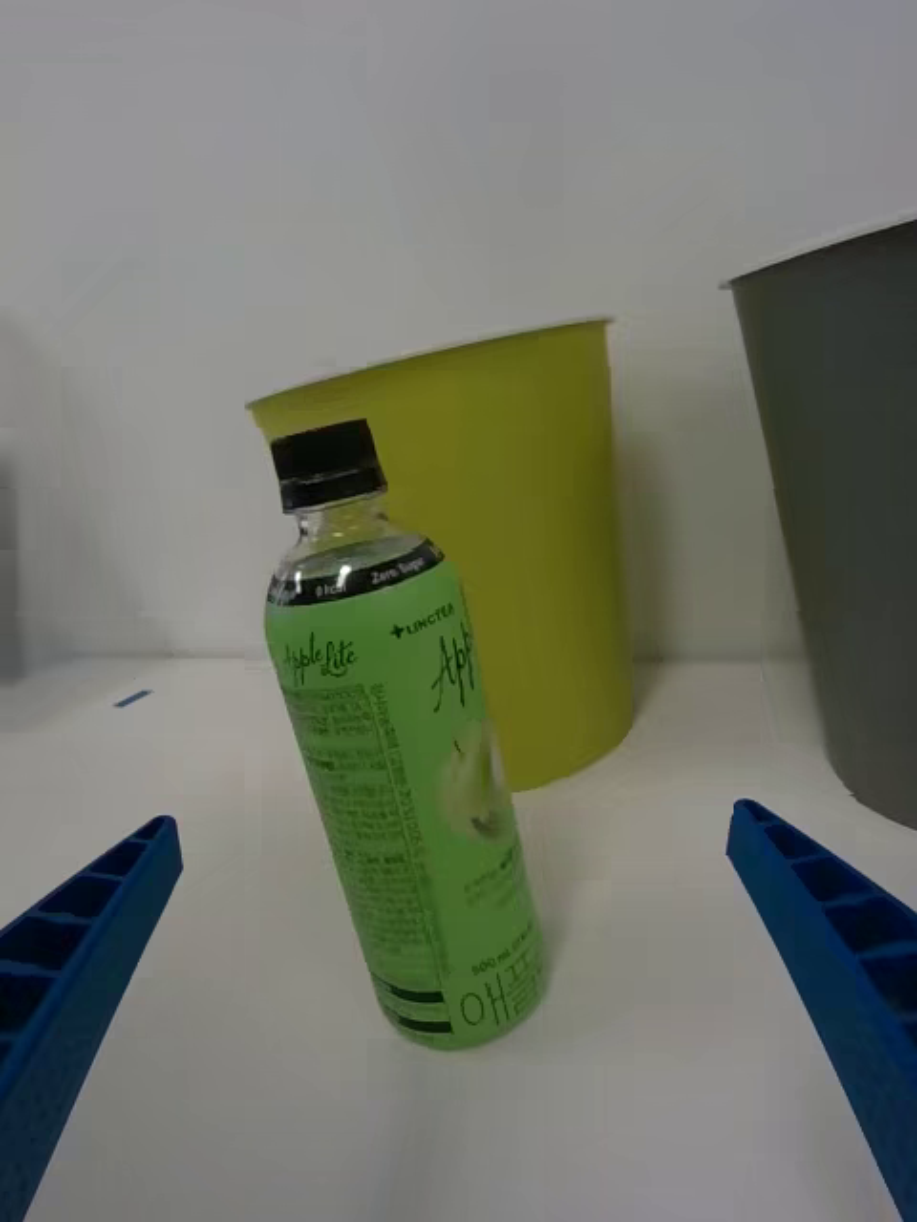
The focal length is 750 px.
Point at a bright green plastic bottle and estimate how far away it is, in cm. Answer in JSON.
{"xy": [404, 766], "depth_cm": 21.9}
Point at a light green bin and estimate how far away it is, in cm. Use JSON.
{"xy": [512, 552], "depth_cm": 35.9}
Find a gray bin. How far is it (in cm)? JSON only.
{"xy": [843, 537], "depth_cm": 28.0}
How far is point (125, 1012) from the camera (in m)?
0.30
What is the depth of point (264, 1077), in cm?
26.0
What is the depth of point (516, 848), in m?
0.25
